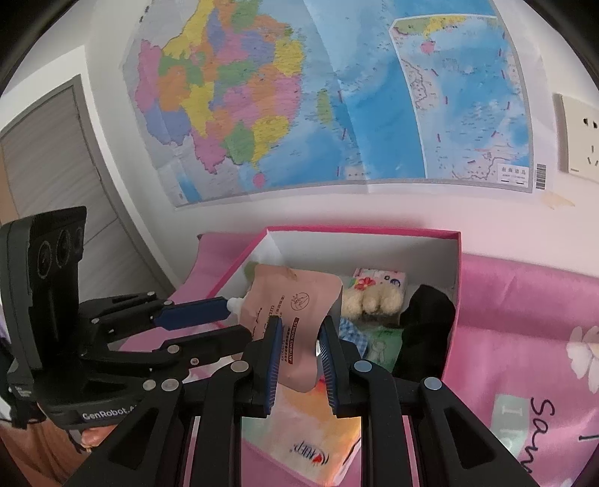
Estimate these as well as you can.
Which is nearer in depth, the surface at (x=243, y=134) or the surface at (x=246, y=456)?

the surface at (x=246, y=456)

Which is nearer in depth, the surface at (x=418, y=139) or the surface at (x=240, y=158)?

the surface at (x=418, y=139)

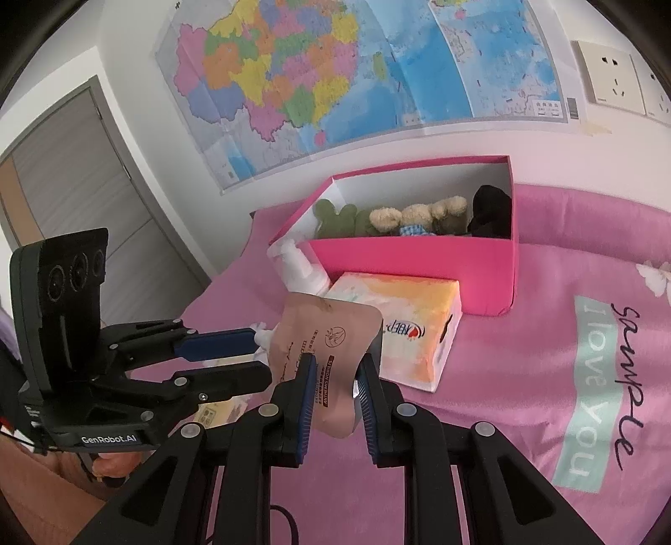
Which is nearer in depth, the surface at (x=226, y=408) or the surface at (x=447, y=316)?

the surface at (x=447, y=316)

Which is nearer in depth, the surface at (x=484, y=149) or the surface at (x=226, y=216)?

the surface at (x=484, y=149)

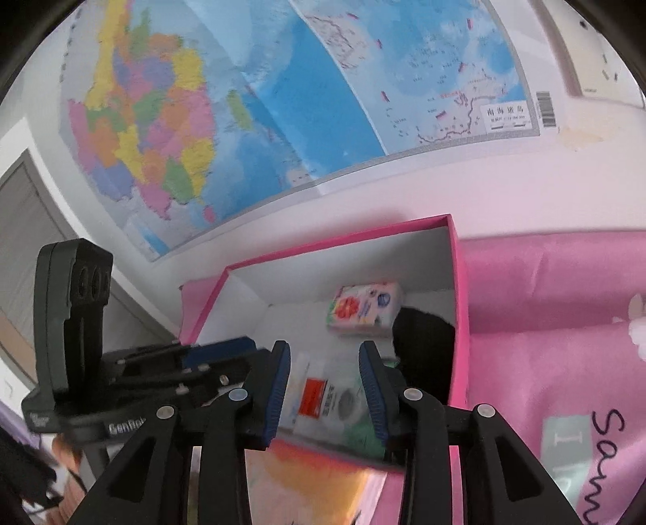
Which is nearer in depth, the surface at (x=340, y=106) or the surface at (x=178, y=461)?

the surface at (x=178, y=461)

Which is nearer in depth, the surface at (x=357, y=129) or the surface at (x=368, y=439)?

the surface at (x=368, y=439)

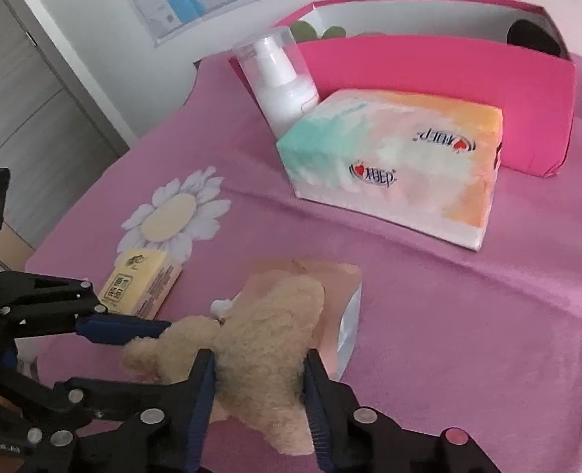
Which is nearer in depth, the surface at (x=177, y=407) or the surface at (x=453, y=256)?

the surface at (x=177, y=407)

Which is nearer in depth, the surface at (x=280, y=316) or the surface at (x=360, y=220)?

the surface at (x=280, y=316)

